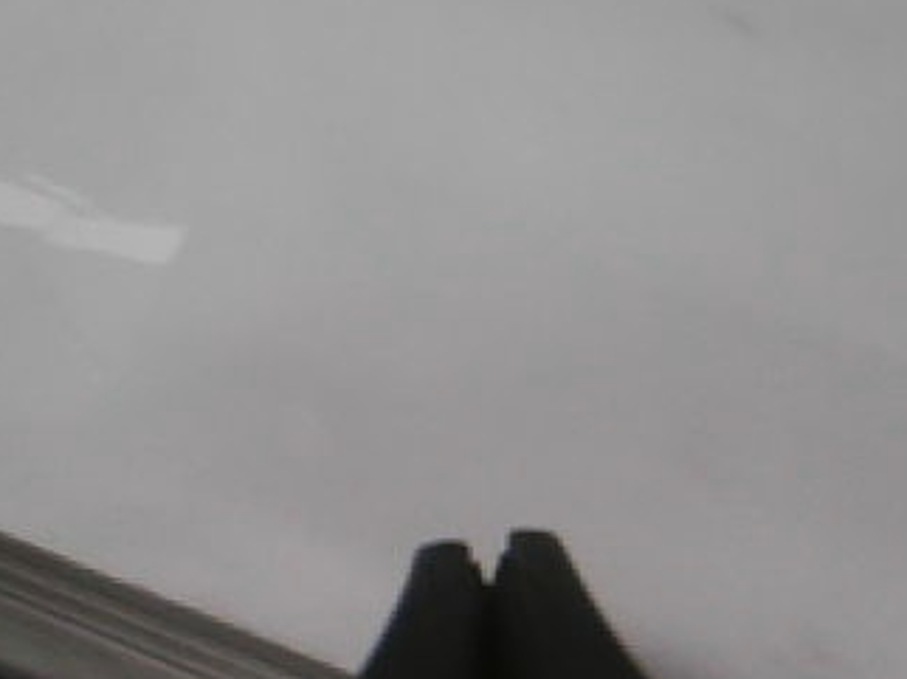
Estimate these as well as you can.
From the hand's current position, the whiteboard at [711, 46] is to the right.
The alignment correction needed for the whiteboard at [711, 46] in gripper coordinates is 0.029 metres right and 0.035 metres up.
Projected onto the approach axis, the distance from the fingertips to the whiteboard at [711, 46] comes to 0.082 metres.
